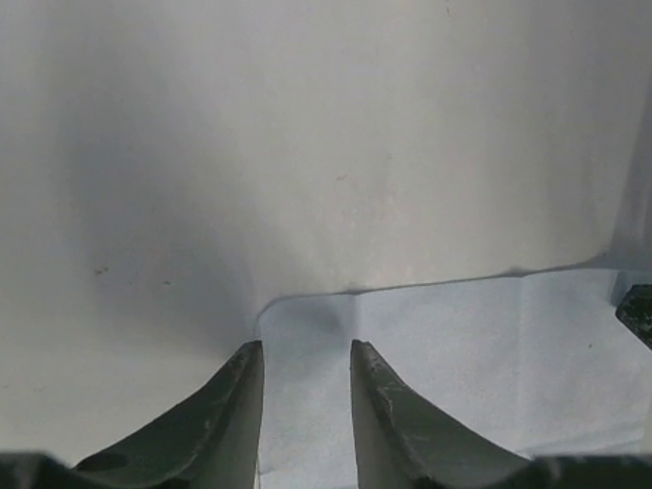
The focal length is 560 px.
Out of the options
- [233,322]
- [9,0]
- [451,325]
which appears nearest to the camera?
[9,0]

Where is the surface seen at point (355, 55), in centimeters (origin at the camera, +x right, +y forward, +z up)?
(0.7, 14.3, 4.8)

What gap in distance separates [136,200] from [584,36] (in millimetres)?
131

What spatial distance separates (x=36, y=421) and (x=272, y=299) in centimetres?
6.7

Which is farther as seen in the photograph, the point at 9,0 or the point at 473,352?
the point at 473,352

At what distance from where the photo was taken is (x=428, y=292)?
0.162 m

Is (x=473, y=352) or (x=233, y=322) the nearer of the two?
(x=233, y=322)

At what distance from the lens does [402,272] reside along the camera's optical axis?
15.9 centimetres

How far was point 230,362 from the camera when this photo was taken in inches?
4.86

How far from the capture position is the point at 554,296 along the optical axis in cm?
17.6

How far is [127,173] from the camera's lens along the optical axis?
0.132m

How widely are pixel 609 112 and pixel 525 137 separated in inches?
1.16

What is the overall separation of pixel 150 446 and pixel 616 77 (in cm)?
16.2

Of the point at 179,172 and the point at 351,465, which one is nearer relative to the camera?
the point at 179,172

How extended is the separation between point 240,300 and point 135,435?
0.064 metres

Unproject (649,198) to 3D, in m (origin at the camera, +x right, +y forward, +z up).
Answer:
(0.103, 0.180, 0.015)

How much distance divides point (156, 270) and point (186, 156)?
0.029m

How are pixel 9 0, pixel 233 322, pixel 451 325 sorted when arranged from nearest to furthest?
pixel 9 0 < pixel 233 322 < pixel 451 325

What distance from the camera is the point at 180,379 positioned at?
14.5cm

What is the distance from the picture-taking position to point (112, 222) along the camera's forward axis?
0.133 metres

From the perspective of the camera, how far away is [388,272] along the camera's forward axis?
0.157 m

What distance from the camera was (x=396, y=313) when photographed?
16.0 centimetres

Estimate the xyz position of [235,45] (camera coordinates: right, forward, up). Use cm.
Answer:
(-2.2, 13.4, 4.7)
